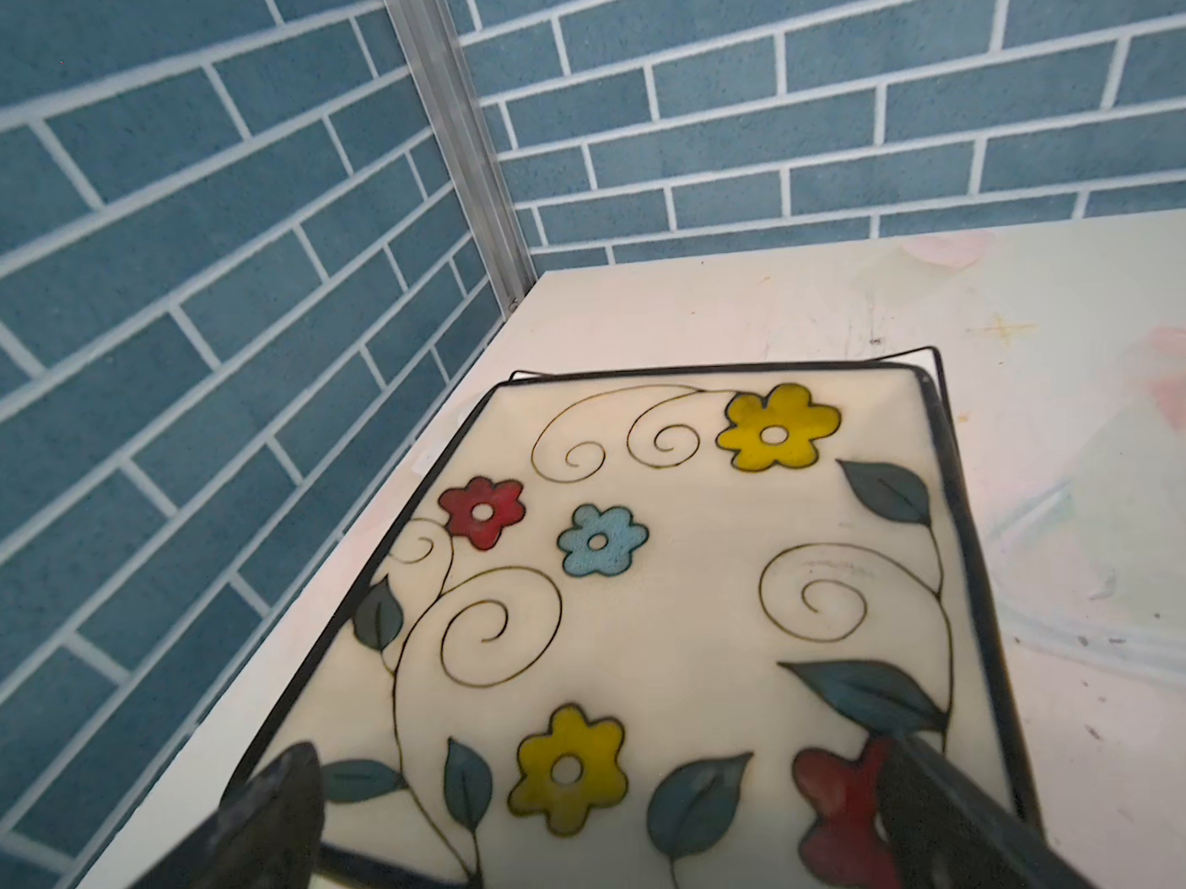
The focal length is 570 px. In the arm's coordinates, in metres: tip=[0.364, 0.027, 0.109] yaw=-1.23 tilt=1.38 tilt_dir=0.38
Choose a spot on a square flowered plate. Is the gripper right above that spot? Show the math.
Square flowered plate: at (668, 593)
Going straight down, the gripper lands: below the image
Error right in the image: about 0.011 m
Error up in the image: about 0.079 m
Image right, in the arm's axes = (cos(yaw), sin(yaw)) = (cos(-1.23), sin(-1.23)) = (0.334, -0.942)
Image up, in the arm's axes = (-sin(yaw), cos(yaw)) = (0.942, 0.334)
Move = error right * image right + error up * image up = 0.011 * (0.334, -0.942) + 0.079 * (0.942, 0.334) = (0.078, 0.016) m
Target = tip + move = (0.364, 0.027) + (0.078, 0.016) = (0.442, 0.043) m
Length of the move = sqrt(0.078^2 + 0.016^2) = 0.080 m
Lined up (within 0.02 m)? 0.080 >= 0.02, so no
